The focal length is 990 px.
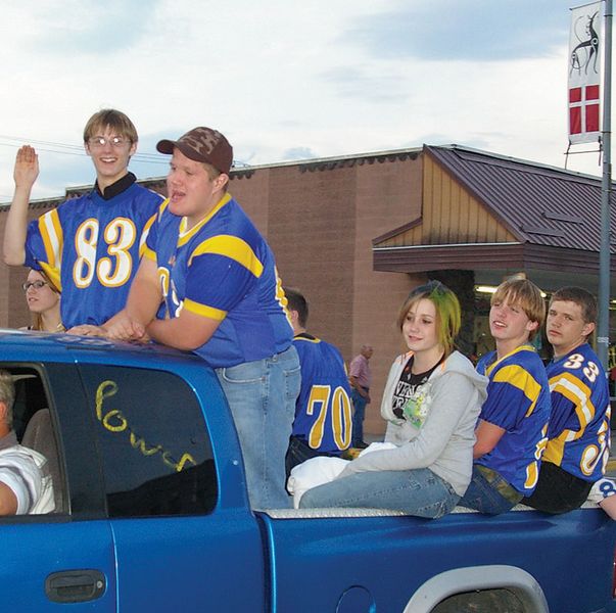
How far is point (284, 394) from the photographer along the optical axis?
3557 millimetres

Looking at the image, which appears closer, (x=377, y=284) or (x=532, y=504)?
(x=532, y=504)

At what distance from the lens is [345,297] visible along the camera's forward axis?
20.8 m

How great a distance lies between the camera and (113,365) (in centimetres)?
287

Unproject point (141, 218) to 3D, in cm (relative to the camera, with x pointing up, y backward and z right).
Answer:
(39, -439, -74)

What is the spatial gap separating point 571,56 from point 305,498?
43.9ft

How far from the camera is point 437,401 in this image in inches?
145

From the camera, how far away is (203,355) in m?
3.42

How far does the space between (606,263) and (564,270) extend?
2.53 meters

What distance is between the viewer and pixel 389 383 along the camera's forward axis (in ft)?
13.9

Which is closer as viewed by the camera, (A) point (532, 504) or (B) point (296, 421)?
(A) point (532, 504)

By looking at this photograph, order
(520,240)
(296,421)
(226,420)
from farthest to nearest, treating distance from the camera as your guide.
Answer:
(520,240)
(296,421)
(226,420)

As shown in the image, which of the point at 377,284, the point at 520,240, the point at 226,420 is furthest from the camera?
the point at 377,284

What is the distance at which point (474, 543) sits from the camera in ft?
11.4

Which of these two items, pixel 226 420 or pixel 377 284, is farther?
pixel 377 284

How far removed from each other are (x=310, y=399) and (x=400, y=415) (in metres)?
1.57

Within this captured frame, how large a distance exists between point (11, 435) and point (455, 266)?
1577 centimetres

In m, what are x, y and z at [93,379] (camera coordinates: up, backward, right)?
(-0.21, -2.79, -0.61)

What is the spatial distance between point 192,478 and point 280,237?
62.8ft

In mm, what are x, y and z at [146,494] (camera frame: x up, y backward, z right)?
(-531, -2775, -454)

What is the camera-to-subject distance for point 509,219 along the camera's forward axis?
17.5 meters

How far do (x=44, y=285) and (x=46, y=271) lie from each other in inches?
37.2

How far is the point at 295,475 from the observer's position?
11.9ft
